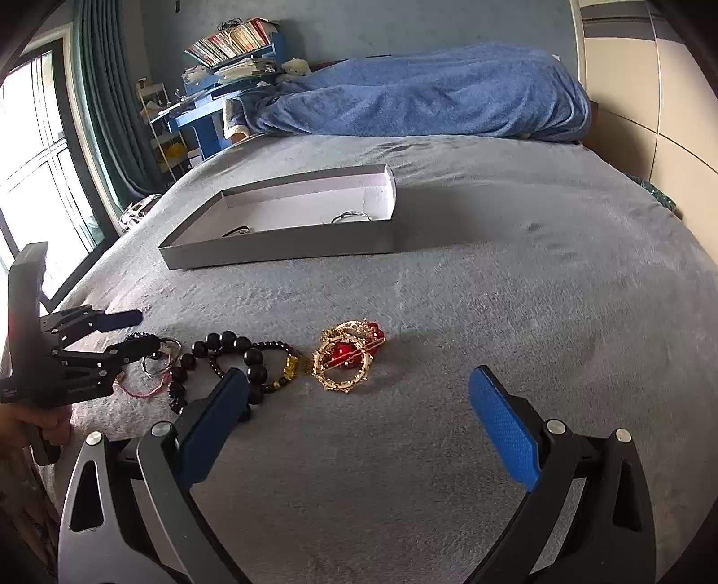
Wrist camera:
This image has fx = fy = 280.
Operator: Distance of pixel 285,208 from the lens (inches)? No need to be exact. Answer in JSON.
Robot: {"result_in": 15}
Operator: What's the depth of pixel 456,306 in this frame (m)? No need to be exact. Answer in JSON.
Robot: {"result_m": 0.21}
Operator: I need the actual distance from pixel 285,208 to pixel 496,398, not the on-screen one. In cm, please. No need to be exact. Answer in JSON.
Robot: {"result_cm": 38}
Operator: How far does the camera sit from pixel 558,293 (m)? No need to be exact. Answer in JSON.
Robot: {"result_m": 0.20}
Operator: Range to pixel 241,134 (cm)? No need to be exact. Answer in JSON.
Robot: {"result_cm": 92}
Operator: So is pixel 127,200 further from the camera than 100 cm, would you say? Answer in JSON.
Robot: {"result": true}
